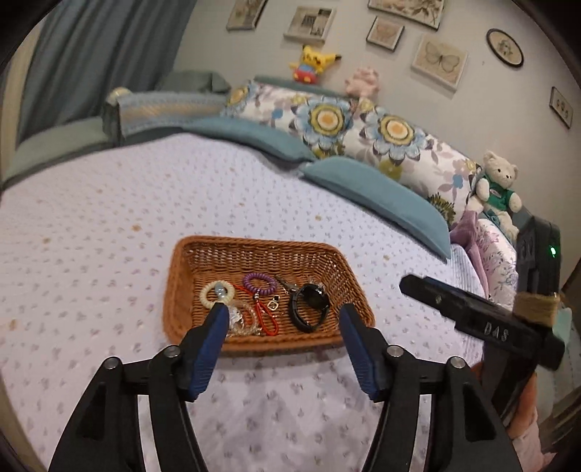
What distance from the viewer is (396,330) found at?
37.3 centimetres

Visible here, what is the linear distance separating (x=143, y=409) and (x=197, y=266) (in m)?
0.244

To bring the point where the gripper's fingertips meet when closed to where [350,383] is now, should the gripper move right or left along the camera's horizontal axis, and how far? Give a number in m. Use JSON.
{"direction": "right", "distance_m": 0.094}

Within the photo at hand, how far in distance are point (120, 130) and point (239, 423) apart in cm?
113.6

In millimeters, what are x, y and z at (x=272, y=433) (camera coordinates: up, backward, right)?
(-215, -195, -15)

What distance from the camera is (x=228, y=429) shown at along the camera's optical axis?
18.6cm

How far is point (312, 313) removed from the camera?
350mm

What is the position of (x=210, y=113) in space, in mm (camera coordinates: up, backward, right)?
(761, -1052, -426)

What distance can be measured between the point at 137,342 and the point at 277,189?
60.1cm

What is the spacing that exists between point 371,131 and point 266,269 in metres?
0.823

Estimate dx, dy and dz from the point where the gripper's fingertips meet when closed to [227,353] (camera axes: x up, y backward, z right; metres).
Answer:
(-0.106, -0.139, -0.078)

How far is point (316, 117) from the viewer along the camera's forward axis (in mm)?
911

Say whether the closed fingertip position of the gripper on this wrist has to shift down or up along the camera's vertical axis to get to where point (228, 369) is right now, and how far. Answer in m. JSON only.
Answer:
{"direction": "down", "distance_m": 0.121}

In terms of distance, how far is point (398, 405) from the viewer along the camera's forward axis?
0.150 feet

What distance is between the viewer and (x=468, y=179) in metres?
0.714

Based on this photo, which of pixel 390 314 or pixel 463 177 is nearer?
pixel 390 314

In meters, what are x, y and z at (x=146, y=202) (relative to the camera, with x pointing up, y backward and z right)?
(0.111, -0.462, -0.340)

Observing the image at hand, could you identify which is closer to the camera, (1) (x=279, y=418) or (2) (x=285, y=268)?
(1) (x=279, y=418)

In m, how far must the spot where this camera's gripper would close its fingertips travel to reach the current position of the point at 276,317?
0.207

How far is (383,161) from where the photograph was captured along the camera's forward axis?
2.727 feet

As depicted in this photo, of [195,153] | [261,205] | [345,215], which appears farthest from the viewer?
[195,153]

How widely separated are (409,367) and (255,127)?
994 mm

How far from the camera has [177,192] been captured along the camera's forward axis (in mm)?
535

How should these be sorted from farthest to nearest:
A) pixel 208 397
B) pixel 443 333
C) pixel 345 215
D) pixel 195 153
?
1. pixel 195 153
2. pixel 345 215
3. pixel 443 333
4. pixel 208 397

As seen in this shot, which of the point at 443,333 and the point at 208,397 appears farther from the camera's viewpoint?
the point at 443,333

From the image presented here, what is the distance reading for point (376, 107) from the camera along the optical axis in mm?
840

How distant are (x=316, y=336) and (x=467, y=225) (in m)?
0.842
